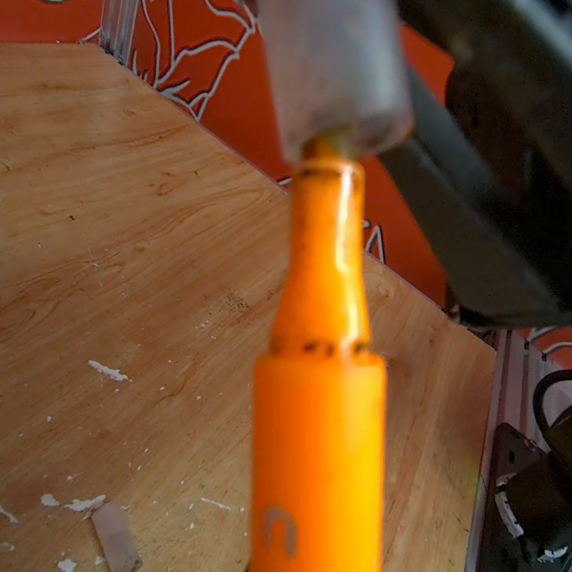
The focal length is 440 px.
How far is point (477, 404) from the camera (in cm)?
47.9
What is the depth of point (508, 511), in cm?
37.5
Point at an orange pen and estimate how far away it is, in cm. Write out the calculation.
Position in the image: (319, 377)
Edges: (253, 433), (383, 437)
Apparent size = sqrt((383 - 253)^2 + (437 - 433)^2) = 130 px
Actual size: about 1.5 cm
Distance = focal length * actual size / apparent size = 440 * 1.5 / 130 = 5.1 cm
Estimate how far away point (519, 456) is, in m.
0.441
